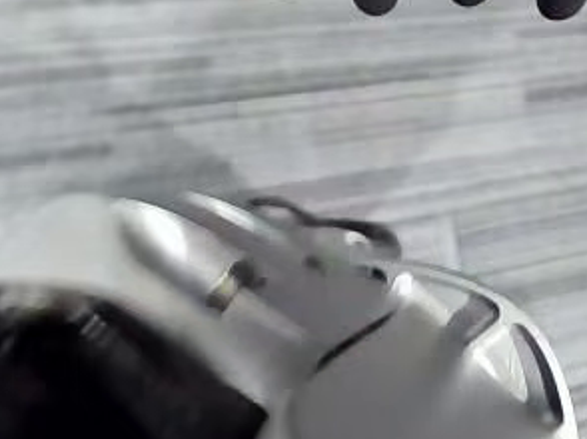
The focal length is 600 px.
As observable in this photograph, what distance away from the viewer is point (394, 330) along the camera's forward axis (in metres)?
0.272

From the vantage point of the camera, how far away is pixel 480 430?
0.700 feet

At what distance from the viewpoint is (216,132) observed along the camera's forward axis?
609mm

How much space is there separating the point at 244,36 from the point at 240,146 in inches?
4.36

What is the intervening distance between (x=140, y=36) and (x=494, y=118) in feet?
1.187

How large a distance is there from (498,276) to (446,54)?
0.806ft

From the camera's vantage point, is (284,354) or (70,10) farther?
(70,10)

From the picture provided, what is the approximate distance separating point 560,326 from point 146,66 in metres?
0.492

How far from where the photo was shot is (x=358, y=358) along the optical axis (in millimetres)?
255

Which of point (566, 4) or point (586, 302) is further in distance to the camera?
point (586, 302)

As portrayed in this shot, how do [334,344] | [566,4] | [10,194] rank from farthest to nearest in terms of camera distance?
[10,194] → [334,344] → [566,4]

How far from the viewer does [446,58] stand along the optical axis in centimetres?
62.2

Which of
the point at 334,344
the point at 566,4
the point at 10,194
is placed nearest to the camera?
the point at 566,4

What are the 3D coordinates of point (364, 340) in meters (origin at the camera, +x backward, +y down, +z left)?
(-0.269, 0.052, -0.031)

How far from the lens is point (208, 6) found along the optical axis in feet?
2.014

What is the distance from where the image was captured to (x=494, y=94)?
2.042ft

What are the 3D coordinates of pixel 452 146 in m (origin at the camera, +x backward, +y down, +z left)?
(-0.618, -0.076, -0.165)

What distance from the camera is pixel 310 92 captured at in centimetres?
61.4

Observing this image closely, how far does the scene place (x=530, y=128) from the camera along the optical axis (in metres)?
0.622

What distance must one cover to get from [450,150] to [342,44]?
0.519ft

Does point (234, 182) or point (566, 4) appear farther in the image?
point (234, 182)

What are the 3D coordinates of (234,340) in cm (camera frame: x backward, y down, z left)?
(-30.4, 5.5, 2.5)

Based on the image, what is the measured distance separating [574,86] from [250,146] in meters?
0.364
